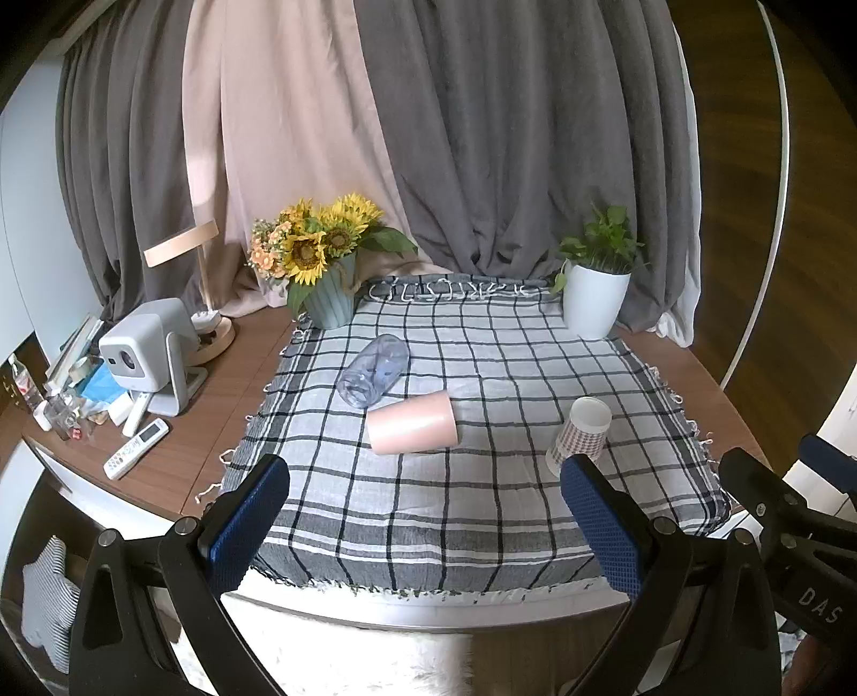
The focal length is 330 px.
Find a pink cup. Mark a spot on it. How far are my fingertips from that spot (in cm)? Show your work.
Where the fingertips would meet: pixel (423, 449), depth: about 13.1 cm
Pink cup: pixel (418, 424), depth: about 39.5 cm
Ahead = object depth - fingertip depth = 39.5 - 13.1 = 26.4 cm
Right of the fingertips: about -0.8 cm
Down from the fingertips: about 3.8 cm
Total distance = sqrt(ahead^2 + right^2 + down^2) = sqrt(26.4^2 + (-0.8)^2 + 3.8^2) = 26.7 cm
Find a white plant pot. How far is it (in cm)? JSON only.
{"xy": [593, 295], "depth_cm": 56.8}
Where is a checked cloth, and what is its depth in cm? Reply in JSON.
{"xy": [477, 515], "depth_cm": 34.6}
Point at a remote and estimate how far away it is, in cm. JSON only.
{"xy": [153, 433], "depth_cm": 43.0}
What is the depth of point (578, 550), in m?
0.299
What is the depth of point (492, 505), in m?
0.357
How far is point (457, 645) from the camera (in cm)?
69.5
